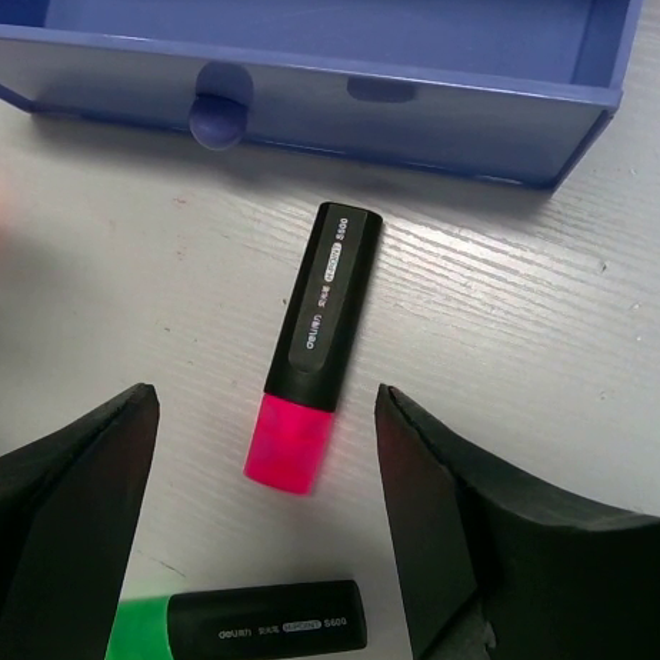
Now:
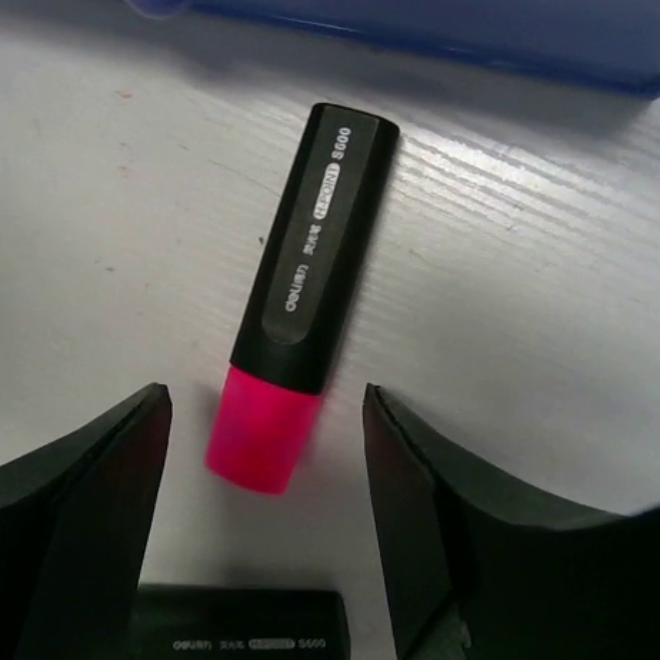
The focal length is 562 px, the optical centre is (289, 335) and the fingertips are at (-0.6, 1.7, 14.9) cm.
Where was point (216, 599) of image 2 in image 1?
[254, 593]
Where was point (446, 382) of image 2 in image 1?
[427, 400]
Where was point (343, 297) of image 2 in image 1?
[349, 337]
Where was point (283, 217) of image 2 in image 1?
[302, 282]
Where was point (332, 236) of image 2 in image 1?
[338, 293]
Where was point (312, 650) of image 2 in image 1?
[335, 628]
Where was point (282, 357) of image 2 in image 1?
[304, 384]
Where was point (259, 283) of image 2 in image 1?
[285, 330]
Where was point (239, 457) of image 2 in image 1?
[272, 466]
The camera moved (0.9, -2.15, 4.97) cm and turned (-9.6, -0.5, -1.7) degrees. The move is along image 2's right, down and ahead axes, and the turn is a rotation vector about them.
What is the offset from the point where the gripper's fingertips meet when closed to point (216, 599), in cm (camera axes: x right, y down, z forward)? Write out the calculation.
In image 1: (254, 593)
Lens distortion: small
With the camera's turn undone = (254, 593) rotated by (9.6, 0.5, 1.7) degrees = (255, 485)
Disparity in y = 485 - 599 = -114 px
Pixels from centre = 485 - 335 = 150 px
Depth = (focal length * move down - pixels from centre * move ahead) / disparity = (562 * (-2.15) - 150 * 4.97) / (-114) = (-1208.3 - 745.5) / (-114) = -1953.8 / (-114) = 17.1 cm
Right of the camera = (x - centre x) * depth / focal length = (216 - 289) * 17.1 / 562 = -2.2 cm
Down from the camera = (y - centre y) * depth / focal length = (599 - 335) * 17.1 / 562 = 8.0 cm
Offset = (right, down, depth) - fingertips = (-2.2, 8.0, 17.1) - (-0.6, 1.7, 14.9) = (-1.6, 6.3, 2.2) cm
Is that point where the fingertips would close? no
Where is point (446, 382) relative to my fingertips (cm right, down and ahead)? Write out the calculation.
In image 1: (427, 400)
Lens distortion: small
With the camera's turn undone = (427, 400) rotated by (9.6, 0.5, 1.7) degrees = (431, 310)
Disparity in y = 310 - 382 = -72 px
Pixels from centre = 310 - 335 = -25 px
Depth = (focal length * move down - pixels from centre * move ahead) / disparity = (562 * (-2.15) - (-25) * 4.97) / (-72) = (-1208.3 - (-124.25)) / (-72) = -1084.05 / (-72) = 15.1 cm
Right of the camera = (x - centre x) * depth / focal length = (446 - 289) * 15.1 / 562 = 4.2 cm
Down from the camera = (y - centre y) * depth / focal length = (382 - 335) * 15.1 / 562 = 1.3 cm
Offset = (right, down, depth) - fingertips = (4.2, 1.3, 15.1) - (-0.6, 1.7, 14.9) = (4.8, -0.4, 0.2) cm
Is that point where the fingertips would close? maybe
